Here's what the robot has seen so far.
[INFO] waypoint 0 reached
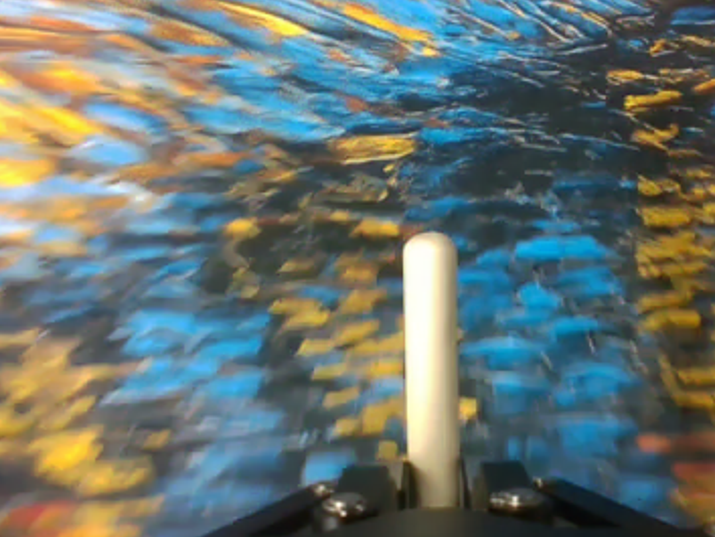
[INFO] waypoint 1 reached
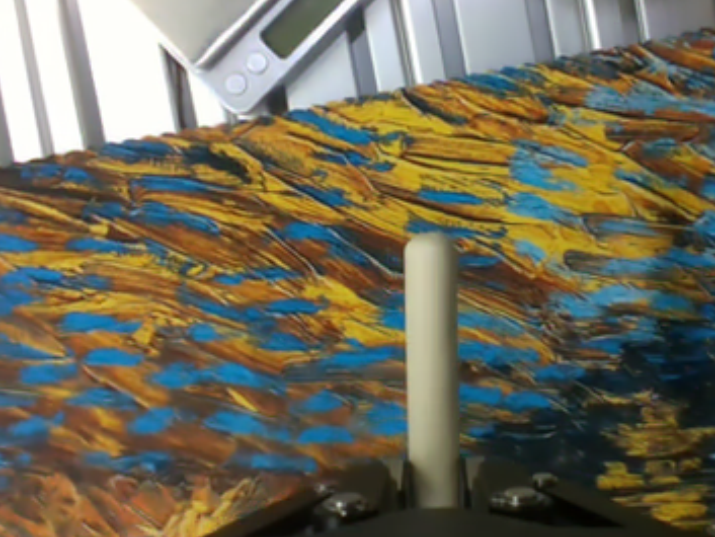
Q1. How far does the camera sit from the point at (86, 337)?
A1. Looks like 400 mm.

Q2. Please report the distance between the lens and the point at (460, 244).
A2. 386 mm, roughly.

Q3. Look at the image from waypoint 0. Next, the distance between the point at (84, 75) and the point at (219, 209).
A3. Somewhere around 72 mm.

